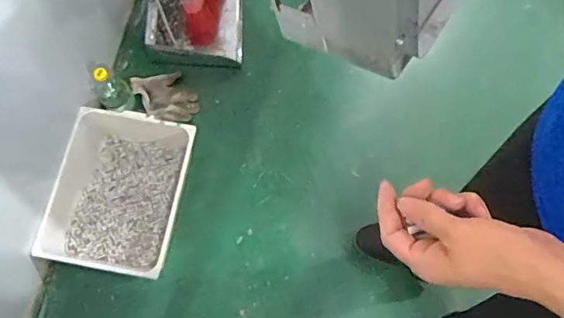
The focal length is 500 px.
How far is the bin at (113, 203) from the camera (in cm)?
118.4
